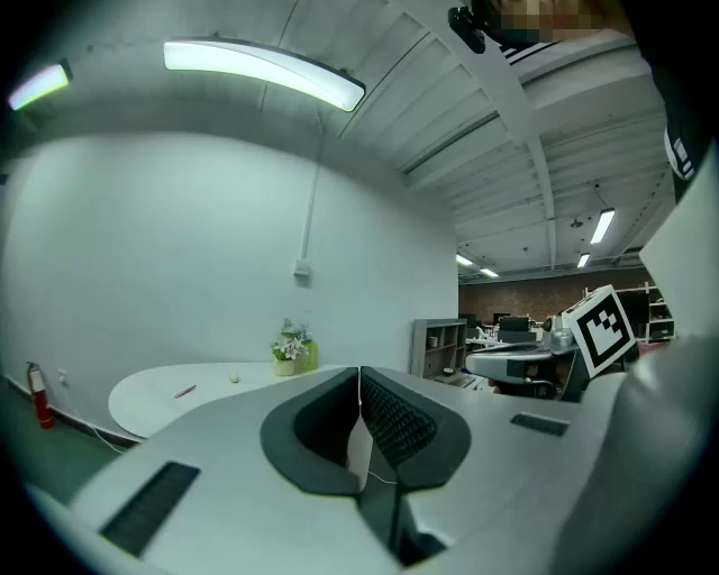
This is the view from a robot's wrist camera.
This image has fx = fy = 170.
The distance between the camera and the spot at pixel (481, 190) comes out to 5.7 ft.
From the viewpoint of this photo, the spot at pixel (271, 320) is 3.2 ft away.
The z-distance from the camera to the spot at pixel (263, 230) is 3.2 ft.
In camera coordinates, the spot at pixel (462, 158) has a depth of 4.1 ft.
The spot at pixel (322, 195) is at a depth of 3.9 ft.
